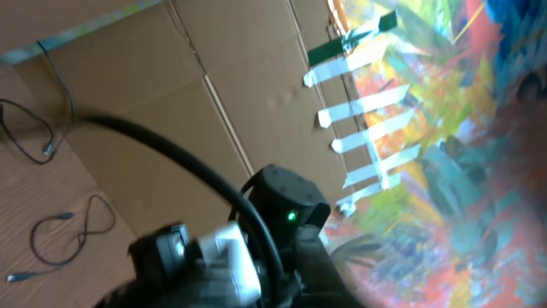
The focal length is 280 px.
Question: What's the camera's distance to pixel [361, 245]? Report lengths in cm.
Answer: Roughly 110.9 cm.

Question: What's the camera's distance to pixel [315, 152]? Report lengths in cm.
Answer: Roughly 94.6 cm.

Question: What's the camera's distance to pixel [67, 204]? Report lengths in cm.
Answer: Roughly 67.8 cm.

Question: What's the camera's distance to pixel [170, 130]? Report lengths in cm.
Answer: Roughly 83.1 cm.

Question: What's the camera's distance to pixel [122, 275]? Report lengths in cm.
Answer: Roughly 75.4 cm.

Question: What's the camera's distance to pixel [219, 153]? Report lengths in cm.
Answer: Roughly 87.9 cm.

